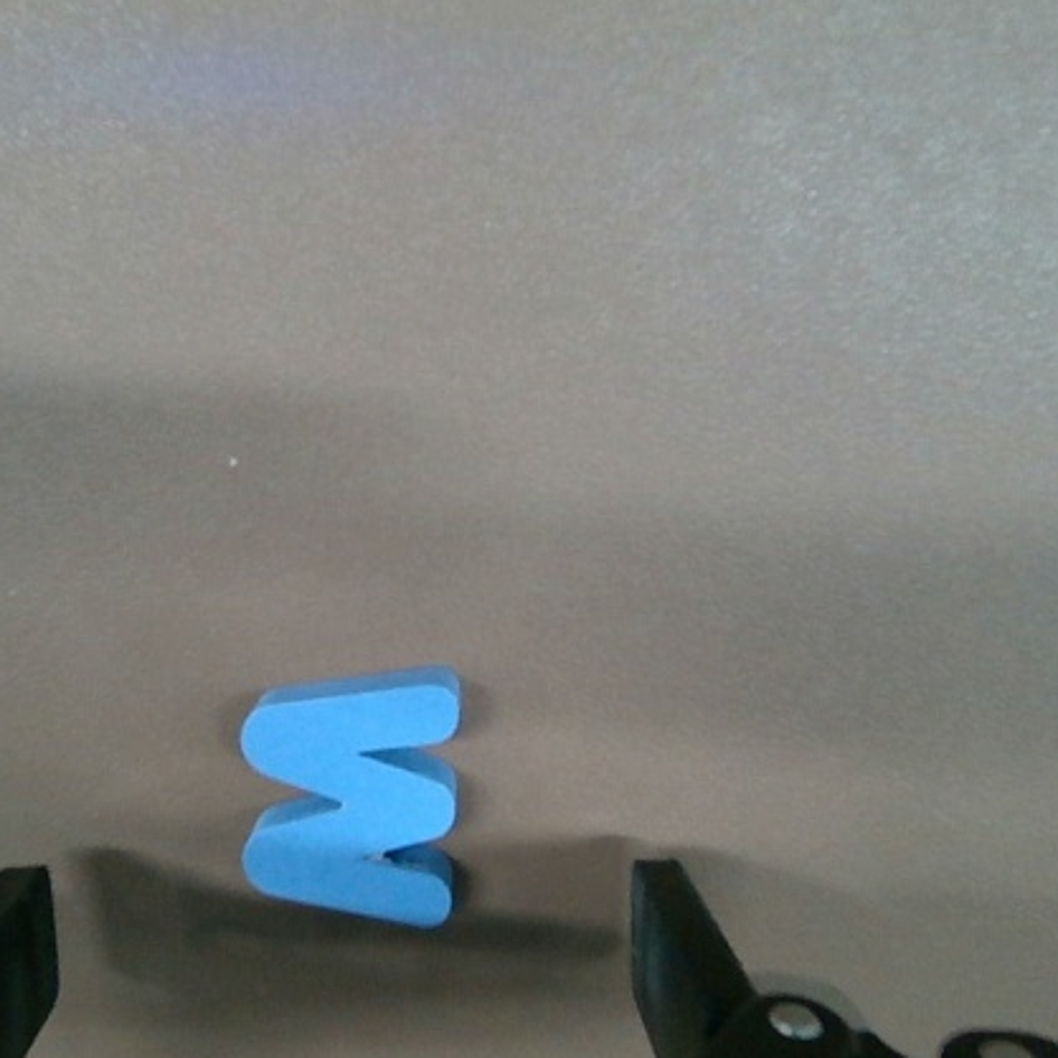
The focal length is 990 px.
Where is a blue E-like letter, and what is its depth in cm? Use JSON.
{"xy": [343, 742], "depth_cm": 14.0}
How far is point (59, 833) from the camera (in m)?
0.154
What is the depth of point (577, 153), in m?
0.132
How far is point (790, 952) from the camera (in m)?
0.151
